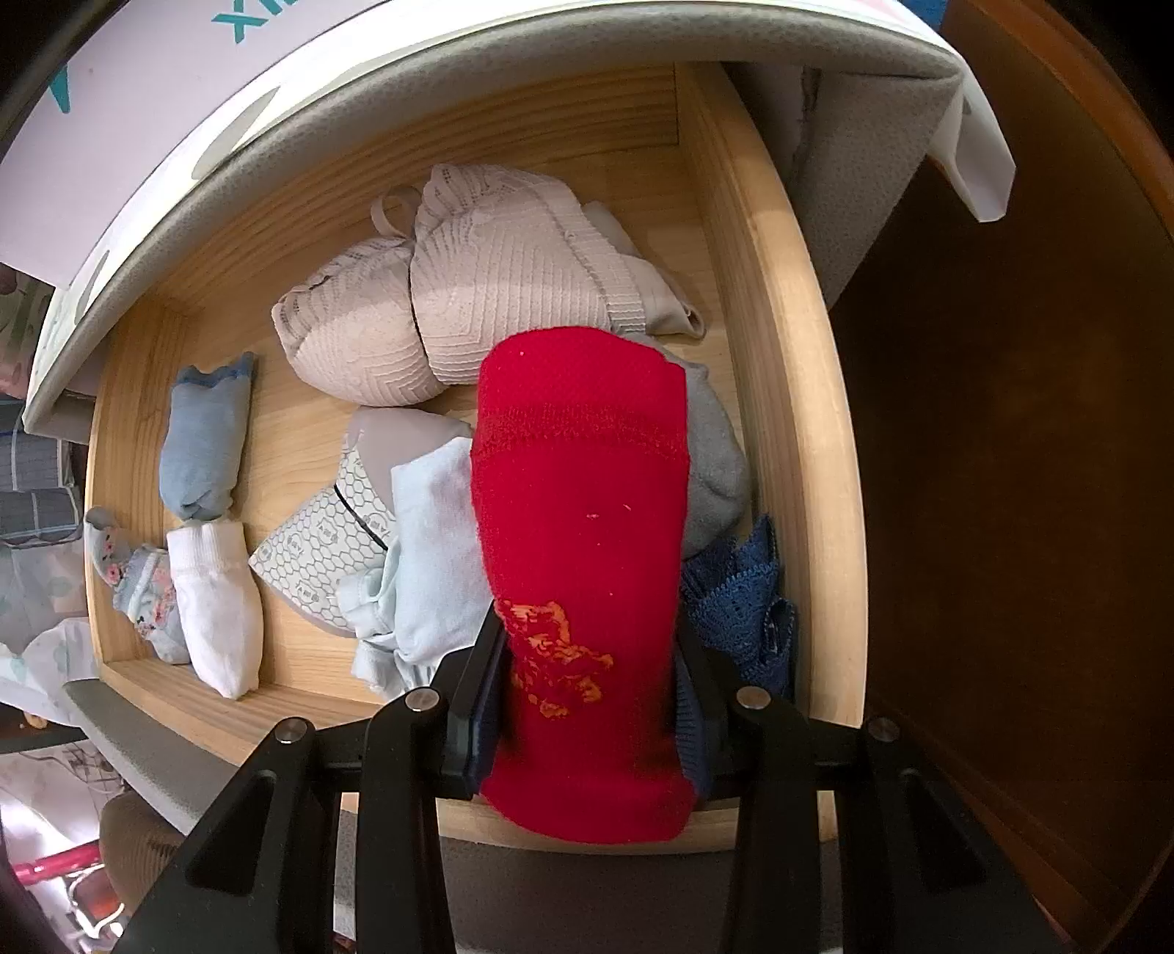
| line length the white sock near (x=218, y=597) to the light blue garment near (x=210, y=405) | 4.8 inches |
| more distant of the red garment near (x=580, y=455) / the light blue garment near (x=210, y=405) | The light blue garment |
| camera depth of the white sock near (x=218, y=597) | 7.6 inches |
